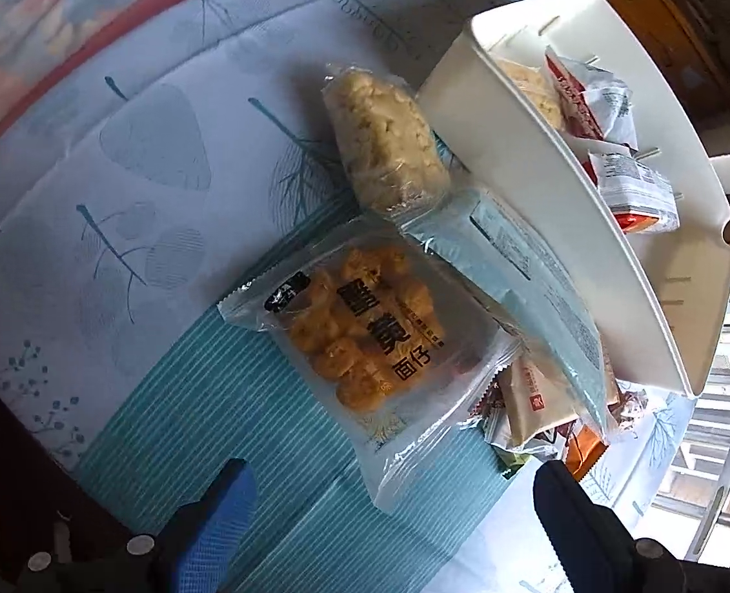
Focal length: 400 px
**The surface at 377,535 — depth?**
about 23.0 cm

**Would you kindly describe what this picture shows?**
Several packaged snacks lie on a patterned tablecloth beside a tilted white container holding more packets, with two dark gripper fingers at the lower edge.

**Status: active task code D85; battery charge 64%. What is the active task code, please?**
The active task code is D85.

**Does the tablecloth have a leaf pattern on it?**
Yes, it does.

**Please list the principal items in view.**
Packaged snacks, a white container, a tablecloth and gripper fingers.

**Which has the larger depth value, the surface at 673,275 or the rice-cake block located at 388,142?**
the surface at 673,275

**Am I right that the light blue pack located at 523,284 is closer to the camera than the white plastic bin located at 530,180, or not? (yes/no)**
yes

